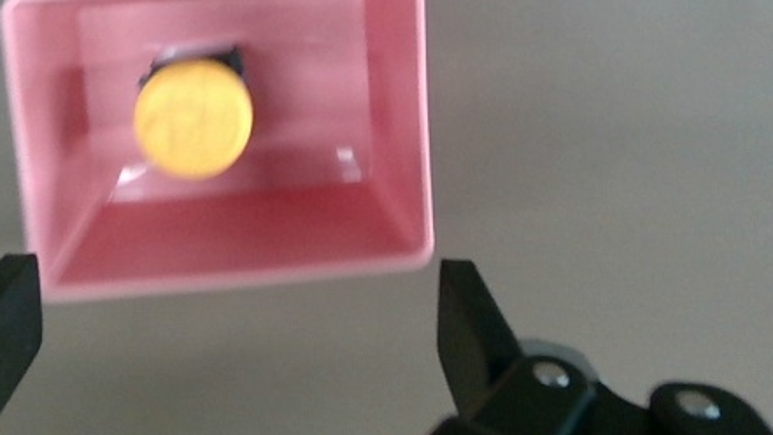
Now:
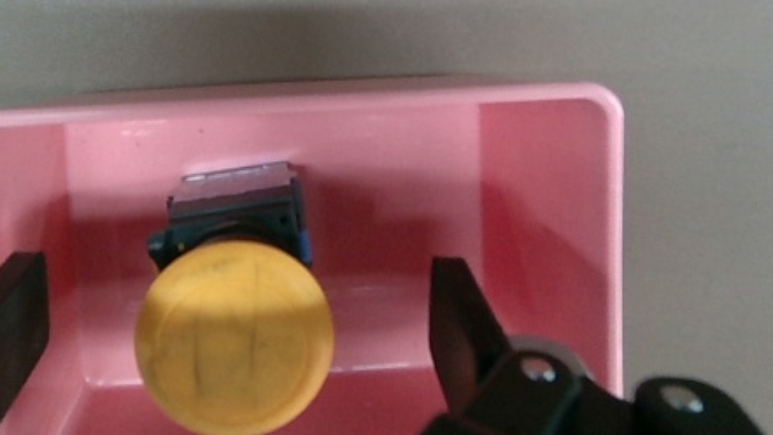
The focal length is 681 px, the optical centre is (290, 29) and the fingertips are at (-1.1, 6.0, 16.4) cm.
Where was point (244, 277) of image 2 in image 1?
[197, 79]
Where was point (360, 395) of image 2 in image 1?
[290, 197]
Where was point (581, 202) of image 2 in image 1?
[406, 45]
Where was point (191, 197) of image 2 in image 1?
[168, 58]
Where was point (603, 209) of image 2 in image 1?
[415, 47]
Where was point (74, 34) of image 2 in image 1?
out of view
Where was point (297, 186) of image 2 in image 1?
[237, 50]
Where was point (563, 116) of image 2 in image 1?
out of view
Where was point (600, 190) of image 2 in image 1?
[413, 36]
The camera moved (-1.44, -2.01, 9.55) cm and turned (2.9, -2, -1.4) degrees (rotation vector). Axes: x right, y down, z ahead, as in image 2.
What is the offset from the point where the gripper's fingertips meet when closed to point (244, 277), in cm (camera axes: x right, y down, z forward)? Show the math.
Match in image 1: (197, 79)
Lens distortion: small
Without the rotation = (197, 79) rotated by (-2.9, 2, 1.4) degrees = (219, 112)
Shift in y = 112 - 277 = -165 px
Pixels from centre = 112 - 29 = 83 px
Depth = (focal length * move down - pixels from centre * move ahead) / shift = (681 * (-2.01) - 83 * 9.55) / (-165) = (-1368.81 - 792.65) / (-165) = -2161.46 / (-165) = 13.1 cm
Right of the camera = (x - centre x) * depth / focal length = (244 - 290) * 13.1 / 681 = -0.9 cm
Down from the camera = (y - centre y) * depth / focal length = (277 - 29) * 13.1 / 681 = 4.8 cm
Offset = (right, down, depth) - fingertips = (-0.9, 4.8, 13.1) - (-1.1, 6.0, 16.4) = (0.2, -1.2, -3.3) cm
Is that point where the fingertips would close? maybe
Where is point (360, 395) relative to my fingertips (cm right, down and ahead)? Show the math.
Match in image 1: (290, 197)
Lens distortion: small
Without the rotation = (290, 197) rotated by (-2.9, 2, 1.4) degrees = (309, 234)
Shift in y = 234 - 395 = -161 px
Pixels from centre = 234 - 29 = 205 px
Depth = (focal length * move down - pixels from centre * move ahead) / shift = (681 * (-2.01) - 205 * 9.55) / (-161) = (-1368.81 - 1957.75) / (-161) = -3326.56 / (-161) = 20.7 cm
Right of the camera ≈ 2.1 cm
Down from the camera ≈ 11.3 cm
Offset = (right, down, depth) - fingertips = (2.1, 11.3, 20.7) - (-1.1, 6.0, 16.4) = (3.2, 5.3, 4.3) cm
Is that point where the fingertips would close? no
